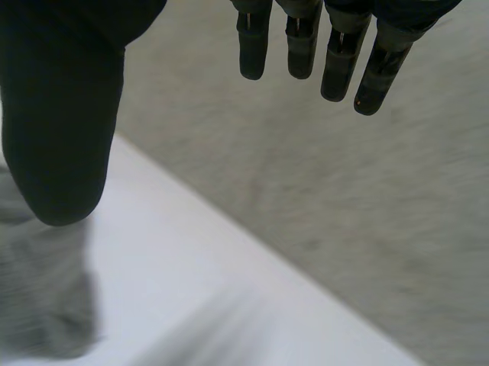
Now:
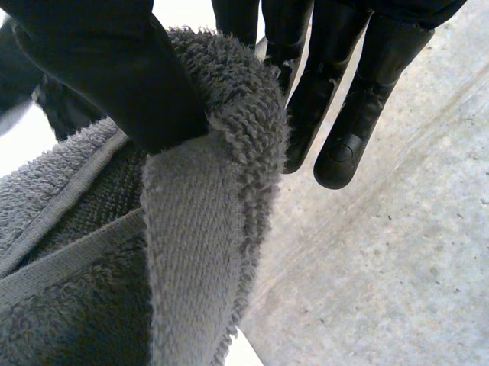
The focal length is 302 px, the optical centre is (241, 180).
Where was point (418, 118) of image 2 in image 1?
out of view
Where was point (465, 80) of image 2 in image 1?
out of view
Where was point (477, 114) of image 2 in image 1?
out of view
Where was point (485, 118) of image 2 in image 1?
out of view
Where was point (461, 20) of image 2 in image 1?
out of view
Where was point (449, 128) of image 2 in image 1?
out of view
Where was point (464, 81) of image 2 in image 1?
out of view
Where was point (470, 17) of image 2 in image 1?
out of view
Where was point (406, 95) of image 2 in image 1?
out of view
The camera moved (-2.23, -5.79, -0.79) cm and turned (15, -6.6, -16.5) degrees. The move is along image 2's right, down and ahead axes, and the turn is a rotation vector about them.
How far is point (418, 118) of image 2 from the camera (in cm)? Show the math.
Match in image 1: out of view, so can't triangulate
Depth ~ 67.8 cm
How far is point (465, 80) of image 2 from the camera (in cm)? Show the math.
Match in image 1: out of view, so can't triangulate
Depth ~ 65.2 cm
